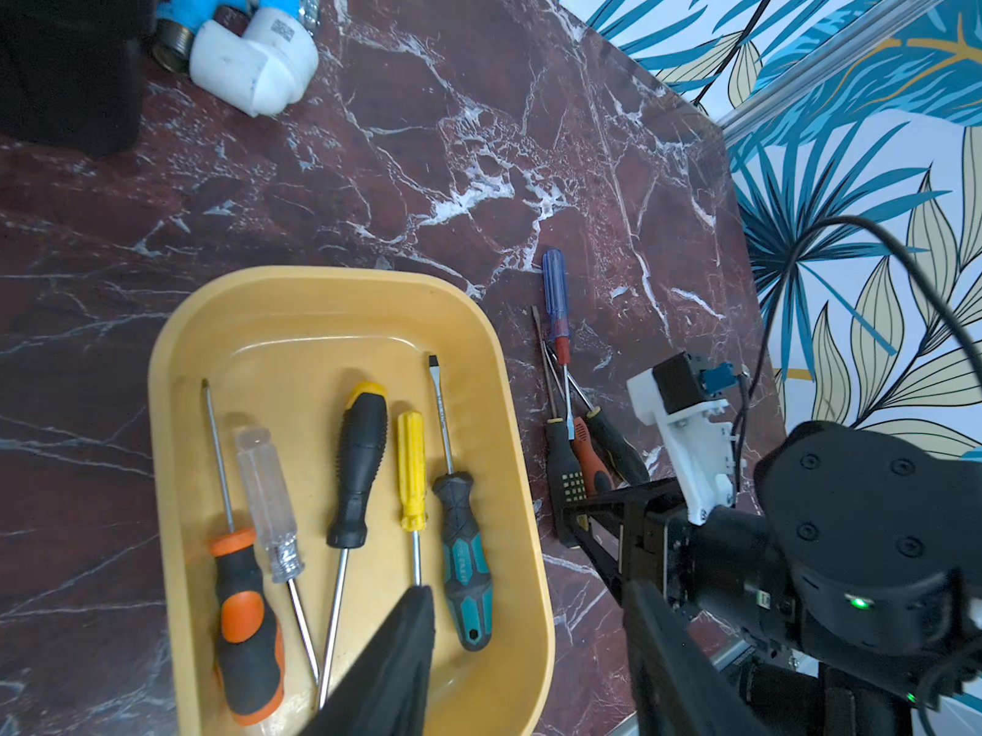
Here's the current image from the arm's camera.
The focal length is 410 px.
Question: If someone pokes the right side of the long screwdriver at (249, 645) from the camera's perspective, does it slide farther or closer with respect to the yellow-capped screwdriver at (413, 461)?
Answer: farther

Question: If the long screwdriver at (249, 645) and the yellow-capped screwdriver at (413, 461) traded places, would the yellow-capped screwdriver at (413, 461) end up to the left or right of the long screwdriver at (249, 645)?
Answer: left

Question: If this image loads line by line from the top down, which of the long screwdriver at (249, 645) or the yellow-capped screwdriver at (413, 461) appears on screen first?
Answer: the yellow-capped screwdriver

